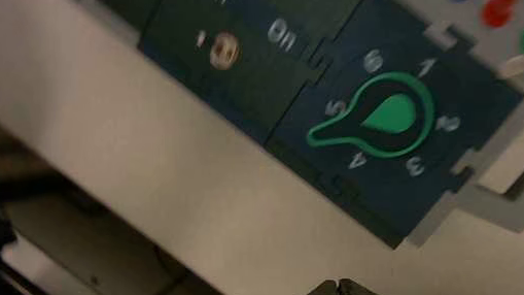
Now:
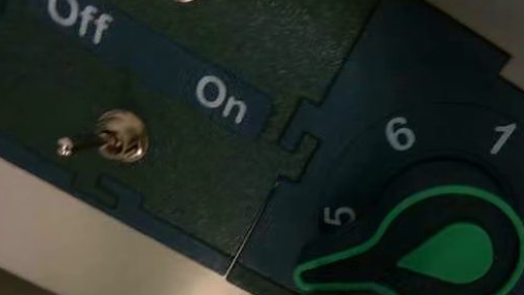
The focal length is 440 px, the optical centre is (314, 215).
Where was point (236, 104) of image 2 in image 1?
[289, 38]
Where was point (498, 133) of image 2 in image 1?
[424, 65]
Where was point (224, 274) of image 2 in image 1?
[262, 143]
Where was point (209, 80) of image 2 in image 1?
[278, 23]
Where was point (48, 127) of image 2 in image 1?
[184, 43]
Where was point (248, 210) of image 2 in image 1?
[285, 102]
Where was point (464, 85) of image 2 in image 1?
[408, 36]
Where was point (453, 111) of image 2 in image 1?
[402, 50]
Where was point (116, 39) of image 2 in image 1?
out of view
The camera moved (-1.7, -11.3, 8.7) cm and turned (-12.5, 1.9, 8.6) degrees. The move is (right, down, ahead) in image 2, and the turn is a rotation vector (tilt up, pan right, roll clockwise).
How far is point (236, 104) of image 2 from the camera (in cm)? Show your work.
In image 1: (289, 38)
Lens distortion: small
With the camera's turn undone = (289, 38) rotated by (12.5, -1.9, -8.6) degrees = (233, -79)
Parallax in y = -79 - 104 = -183 px
Pixels from centre = -79 - 215 = -294 px
Depth = (focal length · move down - pixels from centre · move ahead) / parallax = (440 · (-11.3) - (-294) · 8.7) / (-183) = (-4972 - (-2557.8)) / (-183) = -2414.2 / (-183) = 13.2 cm
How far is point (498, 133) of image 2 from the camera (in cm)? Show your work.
In image 1: (424, 65)
Lens distortion: small
With the camera's turn undone = (424, 65) rotated by (12.5, -1.9, -8.6) degrees = (386, -67)
Parallax in y = -67 - 133 = -200 px
Pixels from centre = -67 - 215 = -282 px
Depth = (focal length · move down - pixels from centre · move ahead) / parallax = (440 · (-11.3) - (-282) · 8.7) / (-200) = (-4972 - (-2453.4)) / (-200) = -2518.6 / (-200) = 12.6 cm
